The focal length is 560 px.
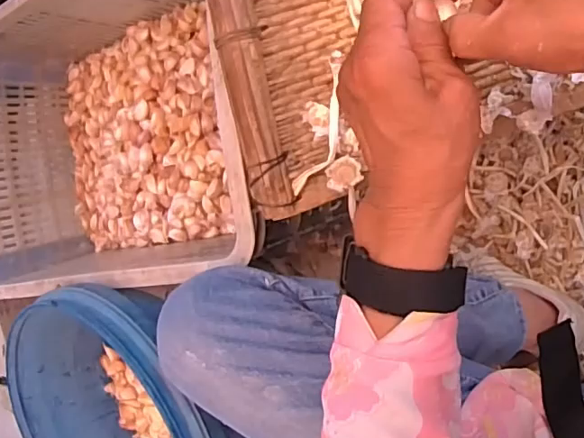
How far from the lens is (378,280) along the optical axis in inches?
10.42

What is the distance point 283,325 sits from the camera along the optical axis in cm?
43.2

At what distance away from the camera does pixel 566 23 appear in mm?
197

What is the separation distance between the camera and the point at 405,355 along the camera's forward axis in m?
0.261

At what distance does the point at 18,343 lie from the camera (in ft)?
2.059

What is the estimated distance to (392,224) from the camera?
261 mm

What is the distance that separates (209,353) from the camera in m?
0.424

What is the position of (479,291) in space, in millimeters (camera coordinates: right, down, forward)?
(189, 75, 538)

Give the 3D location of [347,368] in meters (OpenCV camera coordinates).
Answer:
(0.025, 0.075, 0.275)

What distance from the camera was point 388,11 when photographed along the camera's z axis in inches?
9.65

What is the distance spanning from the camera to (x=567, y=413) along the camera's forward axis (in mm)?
319

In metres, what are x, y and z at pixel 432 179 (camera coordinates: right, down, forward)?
(0.064, -0.018, 0.248)
